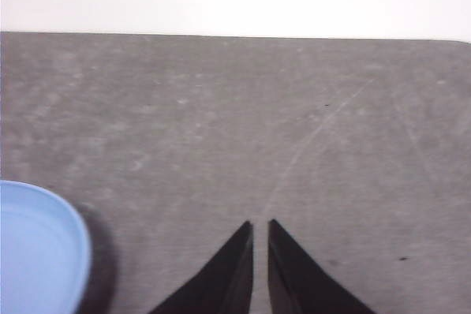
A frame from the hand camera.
Is the pale scratch at pixel <304, 143> rightward of where the gripper currently is?
1: Yes
2: No
1
Is the blue plate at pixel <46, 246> rightward of where the gripper currently is?
1: No
2: Yes
1
Determine if the end effector, advanced 0.064 metres along its pointing direction, would still be short of the blue plate.
1: Yes
2: No
1
